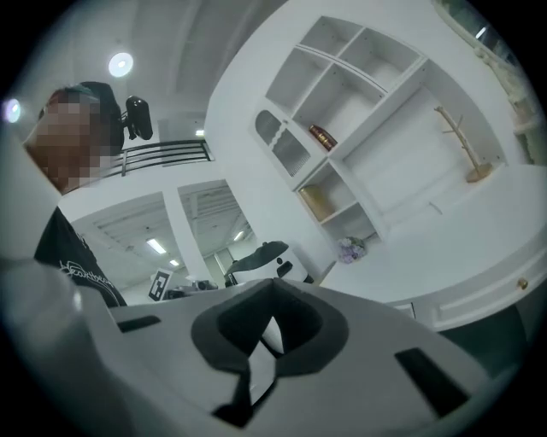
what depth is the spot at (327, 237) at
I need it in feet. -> roughly 2.3 feet
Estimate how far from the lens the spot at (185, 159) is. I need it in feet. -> roughly 6.5 feet
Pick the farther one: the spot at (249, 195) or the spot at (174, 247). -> the spot at (174, 247)
